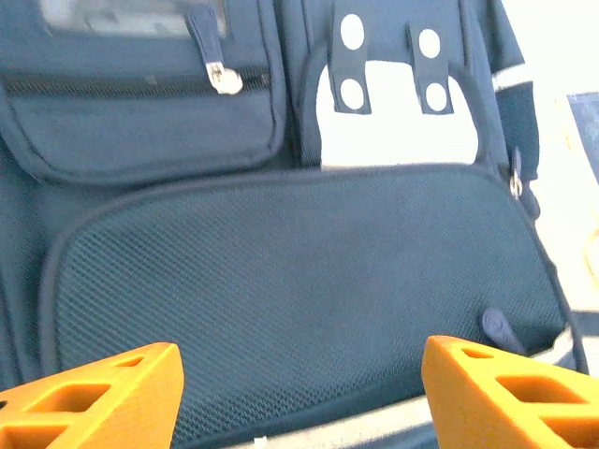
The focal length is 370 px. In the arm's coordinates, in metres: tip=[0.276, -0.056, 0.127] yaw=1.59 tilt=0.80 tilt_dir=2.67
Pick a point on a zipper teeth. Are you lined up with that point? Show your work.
Zipper teeth: pixel (256, 77)
Where the gripper would land, going straight down: (233, 337)
Gap right in the image ≈ 0.007 m
Gap up in the image ≈ 0.123 m
Image right, in the arm's axes = (cos(yaw), sin(yaw)) = (cos(1.59), sin(1.59)) = (-0.019, 1.000)
Image up, in the arm's axes = (-sin(yaw), cos(yaw)) = (-1.000, -0.019)
Move = gap right × image right + gap up × image up = 0.007 × (-0.019, 1.000) + 0.123 × (-1.000, -0.019) = (-0.123, 0.005) m
New position = tip + move = (0.276, -0.056) + (-0.123, 0.005) = (0.153, -0.051) m
Distance to move = √((-0.123)² + 0.005²) = 0.123 m
Lined up (within 0.02 m)? 0.123 ≥ 0.02, so no
